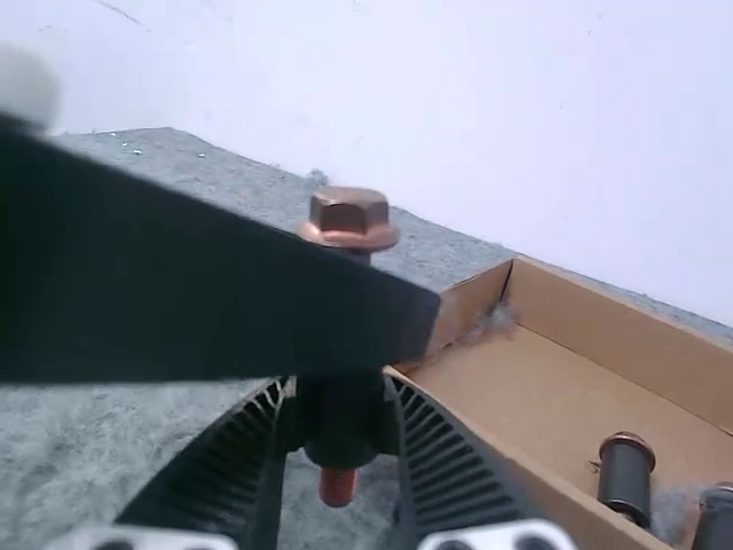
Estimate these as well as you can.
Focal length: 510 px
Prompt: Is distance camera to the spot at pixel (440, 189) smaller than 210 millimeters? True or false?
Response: False

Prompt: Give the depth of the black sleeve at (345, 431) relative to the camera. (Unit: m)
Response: 0.117 meters

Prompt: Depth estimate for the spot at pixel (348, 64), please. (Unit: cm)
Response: 50.0 centimeters

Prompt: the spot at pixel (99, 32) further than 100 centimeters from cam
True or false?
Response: False

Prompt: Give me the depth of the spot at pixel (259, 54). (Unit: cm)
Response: 55.8 centimeters

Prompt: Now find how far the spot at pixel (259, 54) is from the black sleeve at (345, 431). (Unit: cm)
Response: 53.3 centimeters

